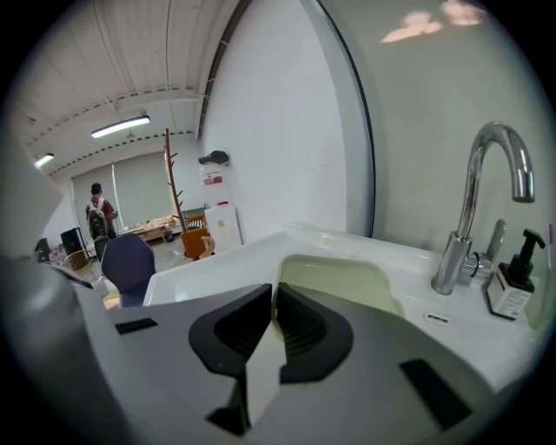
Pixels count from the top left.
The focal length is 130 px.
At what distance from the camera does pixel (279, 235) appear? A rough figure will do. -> About 50 cm
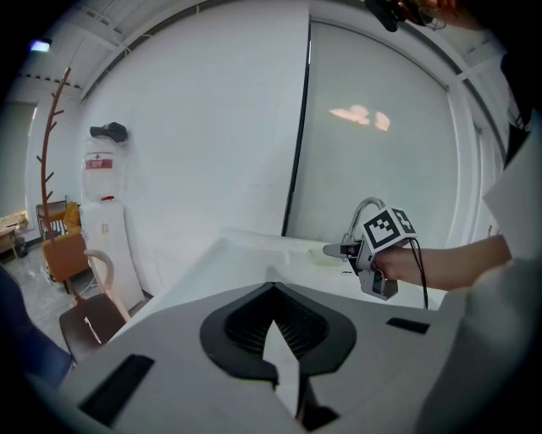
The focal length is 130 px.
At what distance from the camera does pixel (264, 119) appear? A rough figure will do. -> About 44 cm
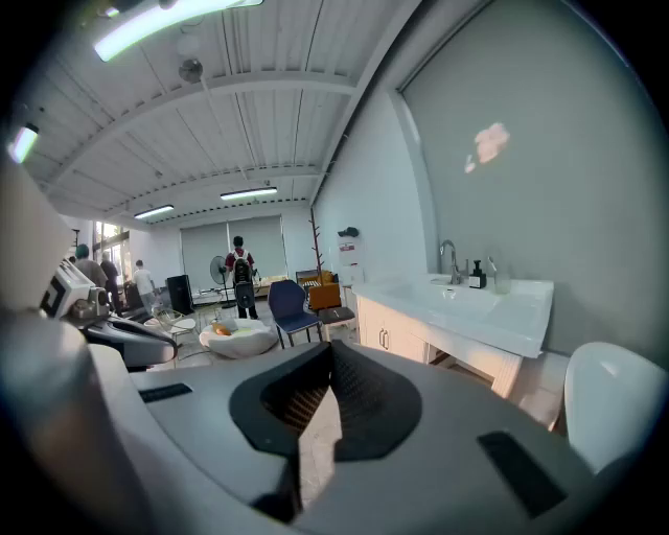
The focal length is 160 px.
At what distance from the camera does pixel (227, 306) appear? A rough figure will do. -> About 382 cm
